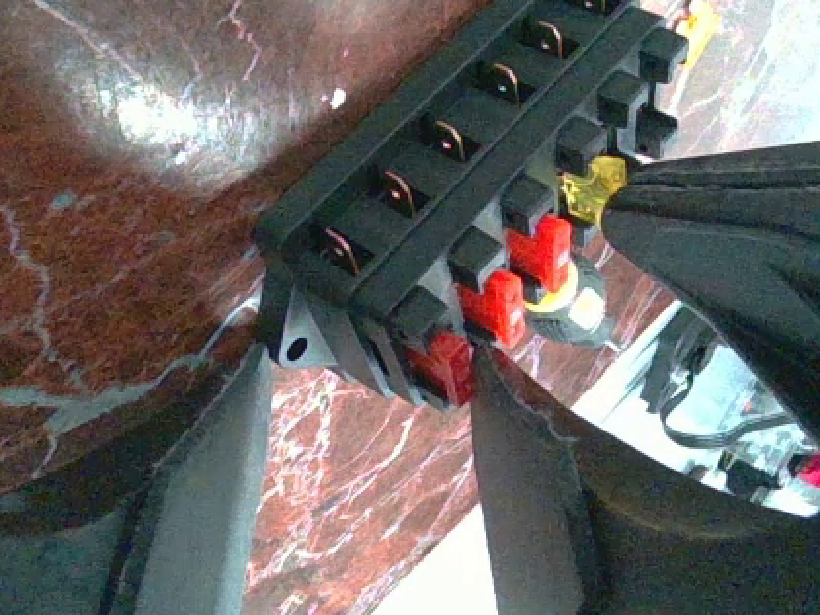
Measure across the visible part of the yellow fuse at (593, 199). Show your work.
Real size ≈ 1.3 cm
Edge pixels: (593, 161), (593, 223)
Size in the image = 223 - 161 = 62 px
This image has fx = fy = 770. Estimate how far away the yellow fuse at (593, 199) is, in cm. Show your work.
Depth = focal length × real size / size in the image = 770 × 1.3 / 62 = 16.1 cm
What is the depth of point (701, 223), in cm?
12.3
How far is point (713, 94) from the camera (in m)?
0.29
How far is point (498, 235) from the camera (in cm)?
14.1
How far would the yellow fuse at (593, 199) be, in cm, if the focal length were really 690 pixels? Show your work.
Depth = focal length × real size / size in the image = 690 × 1.3 / 62 = 14.5 cm
